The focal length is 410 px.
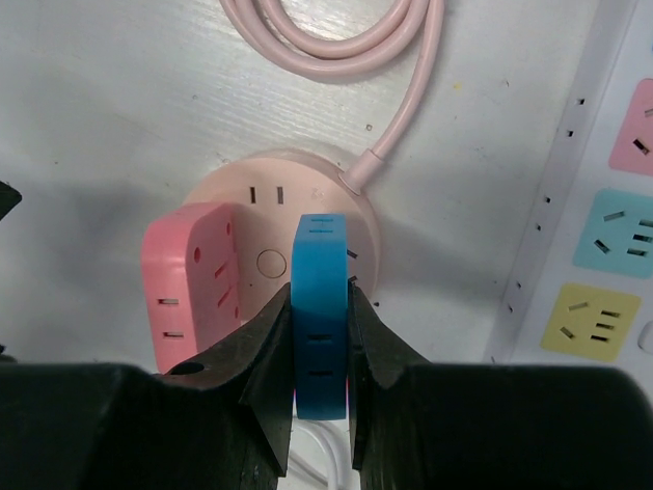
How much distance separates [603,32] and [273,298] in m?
0.163

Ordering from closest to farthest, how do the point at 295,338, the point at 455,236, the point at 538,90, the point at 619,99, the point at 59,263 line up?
the point at 295,338
the point at 619,99
the point at 538,90
the point at 455,236
the point at 59,263

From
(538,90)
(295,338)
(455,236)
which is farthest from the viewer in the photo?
(455,236)

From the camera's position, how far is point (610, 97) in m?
0.150

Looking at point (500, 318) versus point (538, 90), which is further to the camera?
point (500, 318)

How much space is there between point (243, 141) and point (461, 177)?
10.9 cm

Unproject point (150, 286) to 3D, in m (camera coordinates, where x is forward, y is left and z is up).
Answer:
(0.137, 0.059, -0.014)

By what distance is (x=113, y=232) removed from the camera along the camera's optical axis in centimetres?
23.3

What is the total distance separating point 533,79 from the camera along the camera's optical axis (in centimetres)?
17.8

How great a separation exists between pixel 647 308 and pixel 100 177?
0.275m

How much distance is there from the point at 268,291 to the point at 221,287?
29 millimetres

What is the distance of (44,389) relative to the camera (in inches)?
1.33

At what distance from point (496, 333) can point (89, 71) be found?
0.247 metres

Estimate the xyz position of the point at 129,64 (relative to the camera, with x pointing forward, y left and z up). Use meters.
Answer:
(0.203, 0.098, 0.090)

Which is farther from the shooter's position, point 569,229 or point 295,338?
point 569,229

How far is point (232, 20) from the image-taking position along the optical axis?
18.5 centimetres

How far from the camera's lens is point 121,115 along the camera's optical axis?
0.212m

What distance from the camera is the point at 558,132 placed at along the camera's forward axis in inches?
7.16

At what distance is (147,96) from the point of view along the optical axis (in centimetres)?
20.7

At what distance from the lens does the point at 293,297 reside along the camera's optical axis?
0.377 ft

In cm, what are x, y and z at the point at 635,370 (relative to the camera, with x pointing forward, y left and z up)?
(18.0, -14.1, -5.7)

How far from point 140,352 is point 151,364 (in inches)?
0.40

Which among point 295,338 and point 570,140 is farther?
point 570,140
